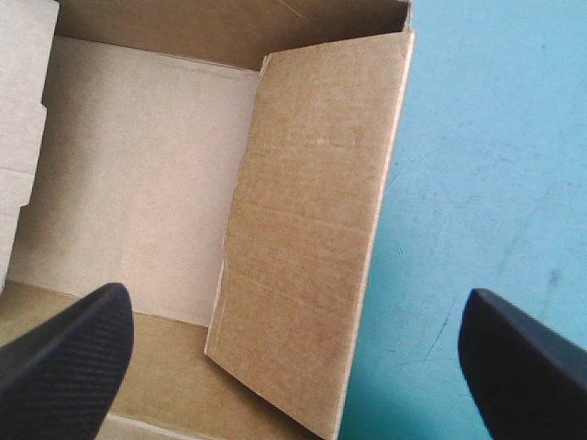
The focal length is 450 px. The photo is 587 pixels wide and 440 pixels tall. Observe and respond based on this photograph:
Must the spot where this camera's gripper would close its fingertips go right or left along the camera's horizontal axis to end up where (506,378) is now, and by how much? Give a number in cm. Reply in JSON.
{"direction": "right", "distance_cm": 4.5}

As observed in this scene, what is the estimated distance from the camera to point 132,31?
29.2cm

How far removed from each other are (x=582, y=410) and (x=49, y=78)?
1.157 ft

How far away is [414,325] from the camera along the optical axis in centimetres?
29.1

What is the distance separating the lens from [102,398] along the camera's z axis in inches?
4.15

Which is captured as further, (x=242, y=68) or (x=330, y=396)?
(x=242, y=68)

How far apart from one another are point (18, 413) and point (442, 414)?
27.3cm

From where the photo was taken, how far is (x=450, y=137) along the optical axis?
0.295 m

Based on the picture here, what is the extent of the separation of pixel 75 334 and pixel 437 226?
9.58 inches

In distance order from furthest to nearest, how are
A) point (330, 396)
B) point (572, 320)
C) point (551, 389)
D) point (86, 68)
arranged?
point (86, 68) → point (572, 320) → point (330, 396) → point (551, 389)

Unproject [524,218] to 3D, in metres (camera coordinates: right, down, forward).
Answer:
(0.146, 0.013, 0.288)

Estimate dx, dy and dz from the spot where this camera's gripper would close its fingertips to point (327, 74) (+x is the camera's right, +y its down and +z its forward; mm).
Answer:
(15, -90, 90)

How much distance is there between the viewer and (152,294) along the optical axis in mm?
308

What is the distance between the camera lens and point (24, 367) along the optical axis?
0.078 meters

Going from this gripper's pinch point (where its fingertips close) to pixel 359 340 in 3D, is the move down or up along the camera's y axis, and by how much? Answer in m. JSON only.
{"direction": "down", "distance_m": 0.060}

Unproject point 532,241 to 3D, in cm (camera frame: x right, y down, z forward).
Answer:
(15.1, 2.7, 28.7)

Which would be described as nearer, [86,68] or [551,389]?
[551,389]

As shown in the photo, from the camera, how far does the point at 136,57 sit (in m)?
0.319

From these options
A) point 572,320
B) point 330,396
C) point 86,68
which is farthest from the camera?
point 86,68

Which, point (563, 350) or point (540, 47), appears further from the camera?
point (540, 47)

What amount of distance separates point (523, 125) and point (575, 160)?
39 millimetres

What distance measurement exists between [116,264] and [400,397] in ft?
0.679

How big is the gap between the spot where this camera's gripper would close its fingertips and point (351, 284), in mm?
57

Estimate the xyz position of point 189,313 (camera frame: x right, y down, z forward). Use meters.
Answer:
(-0.069, 0.077, 0.305)

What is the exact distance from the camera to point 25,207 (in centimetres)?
32.0

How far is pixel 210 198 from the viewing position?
1.010 feet

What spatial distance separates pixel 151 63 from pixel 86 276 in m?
0.154
